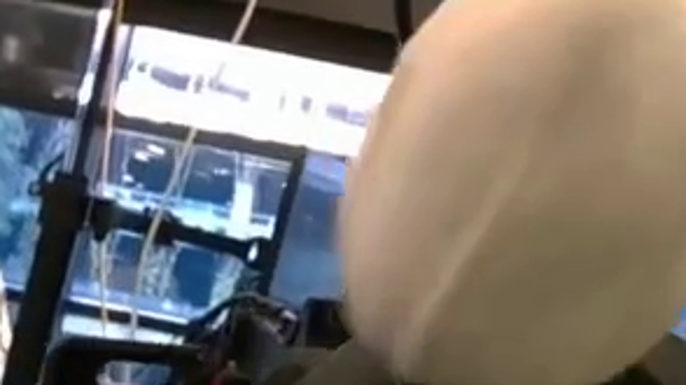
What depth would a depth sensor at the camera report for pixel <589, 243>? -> approximately 0.07 m
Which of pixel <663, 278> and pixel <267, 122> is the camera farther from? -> pixel <267, 122>
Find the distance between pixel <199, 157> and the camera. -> approximately 3.54 m
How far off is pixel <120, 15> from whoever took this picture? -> approximately 3.56 m
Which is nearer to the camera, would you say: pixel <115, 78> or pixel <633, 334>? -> pixel <633, 334>
